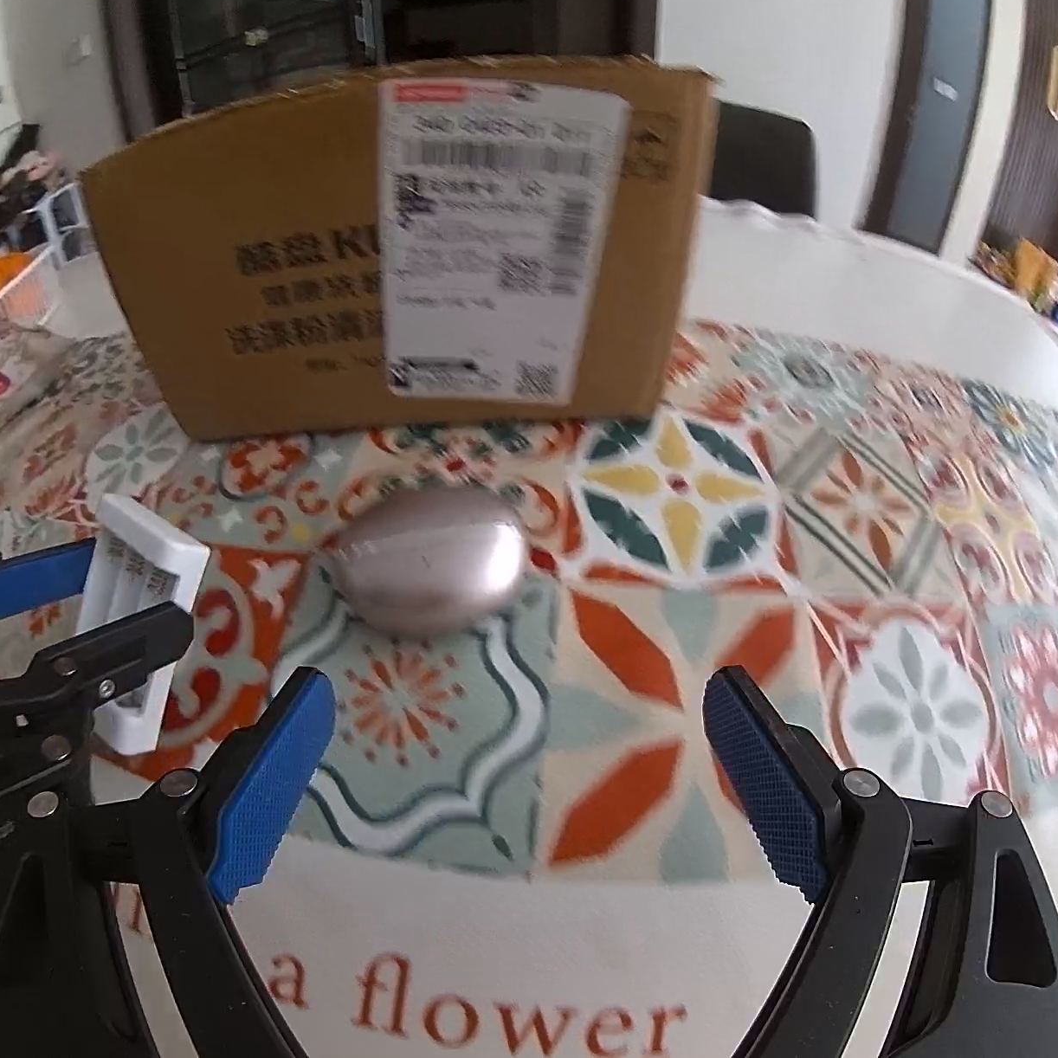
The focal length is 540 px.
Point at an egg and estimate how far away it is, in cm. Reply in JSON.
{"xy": [429, 565], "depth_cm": 15.8}
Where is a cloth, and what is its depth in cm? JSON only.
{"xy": [685, 539], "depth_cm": 19.7}
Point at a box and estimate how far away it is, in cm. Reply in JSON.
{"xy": [252, 280], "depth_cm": 16.8}
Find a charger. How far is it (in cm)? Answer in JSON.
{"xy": [162, 564], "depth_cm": 13.1}
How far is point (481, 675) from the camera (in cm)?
16.5
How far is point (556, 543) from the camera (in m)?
0.20
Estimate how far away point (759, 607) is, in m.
0.18
